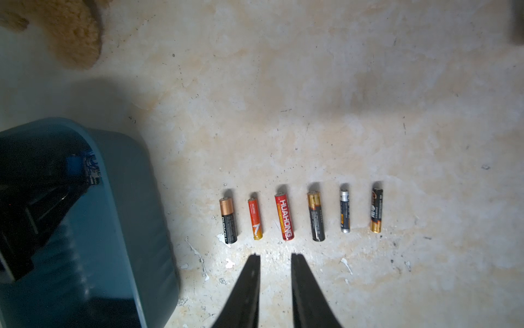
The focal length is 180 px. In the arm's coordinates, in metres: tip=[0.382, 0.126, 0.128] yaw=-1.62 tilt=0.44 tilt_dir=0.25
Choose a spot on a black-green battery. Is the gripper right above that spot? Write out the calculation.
Black-green battery: at (344, 193)
Spot straight below the gripper: (284, 207)
Error right in the image ≈ 0.063 m
Error up in the image ≈ 0.016 m
Image right, in the arm's axes = (cos(yaw), sin(yaw)) = (cos(-1.62), sin(-1.62)) = (-0.049, -0.999)
Image up, in the arm's axes = (-sin(yaw), cos(yaw)) = (0.999, -0.049)
Move = error right × image right + error up × image up = 0.063 × (-0.049, -0.999) + 0.016 × (0.999, -0.049) = (0.013, -0.064) m
Target = tip + move = (0.382, 0.126) + (0.013, -0.064) = (0.395, 0.062) m
Length of the move = √(0.013² + (-0.064)²) = 0.065 m
Lined up (within 0.02 m)? 0.065 ≥ 0.02, so no
